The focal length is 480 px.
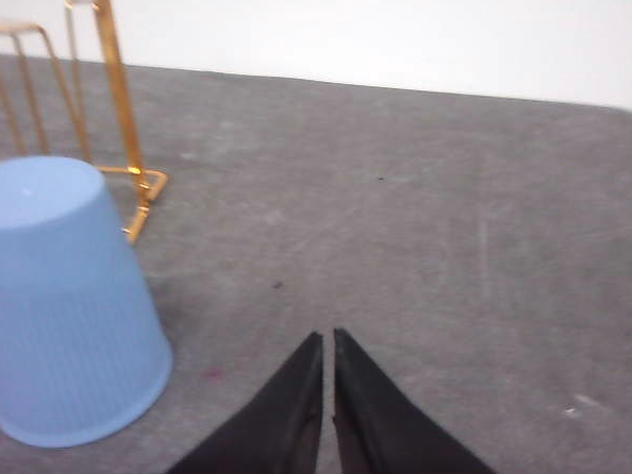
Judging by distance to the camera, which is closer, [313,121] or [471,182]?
[471,182]

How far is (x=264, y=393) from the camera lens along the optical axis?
0.091 m

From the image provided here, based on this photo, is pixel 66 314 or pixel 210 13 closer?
pixel 66 314

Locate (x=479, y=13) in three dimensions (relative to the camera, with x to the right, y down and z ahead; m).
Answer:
(0.213, -0.292, 0.622)

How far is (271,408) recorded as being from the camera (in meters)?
0.085

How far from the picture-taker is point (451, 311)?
0.990 ft

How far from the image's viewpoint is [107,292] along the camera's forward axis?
0.202m

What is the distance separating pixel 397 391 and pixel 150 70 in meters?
0.691

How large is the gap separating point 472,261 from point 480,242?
28 mm

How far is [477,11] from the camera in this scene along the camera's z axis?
0.621m

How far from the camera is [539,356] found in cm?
27.3

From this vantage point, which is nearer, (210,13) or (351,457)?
(351,457)

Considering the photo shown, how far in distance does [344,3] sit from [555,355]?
0.530m

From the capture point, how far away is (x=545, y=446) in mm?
227

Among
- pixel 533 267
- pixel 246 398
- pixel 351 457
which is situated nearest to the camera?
pixel 351 457

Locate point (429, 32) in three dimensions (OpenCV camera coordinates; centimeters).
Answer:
(15.2, -27.5, 64.2)

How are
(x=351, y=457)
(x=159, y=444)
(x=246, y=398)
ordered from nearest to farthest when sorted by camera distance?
(x=351, y=457) → (x=159, y=444) → (x=246, y=398)

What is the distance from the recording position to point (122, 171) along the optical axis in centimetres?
43.0

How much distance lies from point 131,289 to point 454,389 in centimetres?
16.9

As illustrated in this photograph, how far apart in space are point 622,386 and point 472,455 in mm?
240

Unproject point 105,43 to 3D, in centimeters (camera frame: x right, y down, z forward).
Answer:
(-13.1, -12.1, 30.5)

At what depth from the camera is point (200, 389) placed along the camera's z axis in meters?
0.247

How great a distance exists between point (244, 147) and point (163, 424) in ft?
1.035
